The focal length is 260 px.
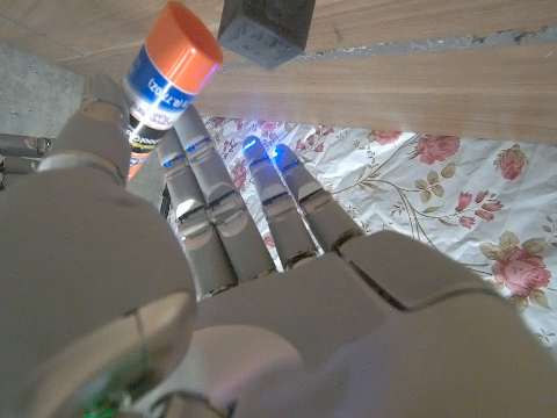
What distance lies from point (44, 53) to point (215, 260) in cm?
76.3

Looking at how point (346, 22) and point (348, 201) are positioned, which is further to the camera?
point (348, 201)

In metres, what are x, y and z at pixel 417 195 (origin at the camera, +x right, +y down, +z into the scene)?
(0.236, -0.021, 0.475)

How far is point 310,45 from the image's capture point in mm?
292

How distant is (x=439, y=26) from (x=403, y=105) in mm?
168

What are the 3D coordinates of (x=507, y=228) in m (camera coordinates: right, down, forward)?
(0.325, 0.026, 0.405)

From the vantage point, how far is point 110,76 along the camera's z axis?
601 millimetres

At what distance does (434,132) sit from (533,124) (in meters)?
0.12

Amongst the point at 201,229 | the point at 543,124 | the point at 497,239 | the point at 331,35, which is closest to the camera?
the point at 201,229

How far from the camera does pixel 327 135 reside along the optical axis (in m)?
0.58

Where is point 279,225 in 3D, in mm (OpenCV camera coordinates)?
(0, 7, 116)

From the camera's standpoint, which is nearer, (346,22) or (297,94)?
(346,22)

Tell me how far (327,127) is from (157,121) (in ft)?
1.68

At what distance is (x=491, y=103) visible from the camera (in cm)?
33.0

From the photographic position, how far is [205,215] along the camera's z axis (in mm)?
117

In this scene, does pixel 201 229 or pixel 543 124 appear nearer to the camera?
pixel 201 229

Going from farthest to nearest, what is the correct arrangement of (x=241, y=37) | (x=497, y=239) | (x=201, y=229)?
(x=497, y=239), (x=241, y=37), (x=201, y=229)

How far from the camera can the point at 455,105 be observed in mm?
352

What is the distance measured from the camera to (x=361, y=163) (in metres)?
0.54

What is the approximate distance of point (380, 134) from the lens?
52.3 centimetres

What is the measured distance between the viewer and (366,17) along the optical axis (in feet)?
0.77

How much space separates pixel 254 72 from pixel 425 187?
33.3 cm

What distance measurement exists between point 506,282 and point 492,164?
0.16 m
